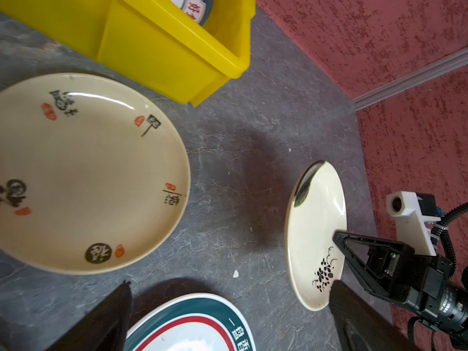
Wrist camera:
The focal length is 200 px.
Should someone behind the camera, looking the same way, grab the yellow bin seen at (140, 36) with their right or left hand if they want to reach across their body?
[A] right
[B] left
A
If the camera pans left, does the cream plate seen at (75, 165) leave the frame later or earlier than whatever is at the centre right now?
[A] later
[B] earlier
A
